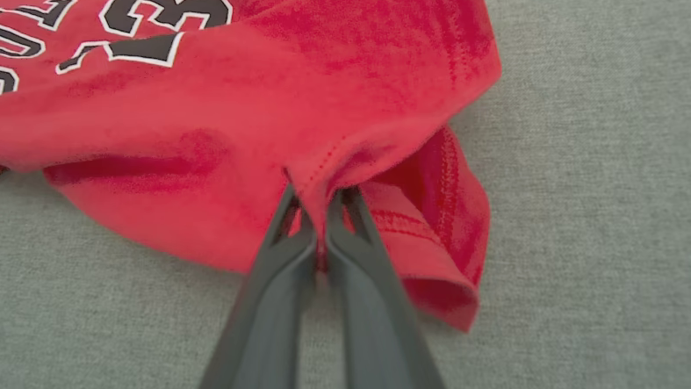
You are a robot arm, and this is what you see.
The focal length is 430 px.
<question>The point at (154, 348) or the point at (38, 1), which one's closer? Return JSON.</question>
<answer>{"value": "point at (154, 348)"}</answer>
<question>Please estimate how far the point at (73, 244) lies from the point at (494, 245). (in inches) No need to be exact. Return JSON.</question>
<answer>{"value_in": 7}</answer>
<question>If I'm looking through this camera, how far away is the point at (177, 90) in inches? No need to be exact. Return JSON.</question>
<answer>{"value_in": 7}</answer>
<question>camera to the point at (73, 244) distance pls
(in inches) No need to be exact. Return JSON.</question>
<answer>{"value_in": 7}</answer>
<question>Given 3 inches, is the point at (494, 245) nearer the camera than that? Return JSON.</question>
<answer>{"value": false}</answer>
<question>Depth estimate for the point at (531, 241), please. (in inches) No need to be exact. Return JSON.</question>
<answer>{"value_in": 6}</answer>
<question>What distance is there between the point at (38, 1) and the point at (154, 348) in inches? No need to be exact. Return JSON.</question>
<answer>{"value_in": 9}</answer>
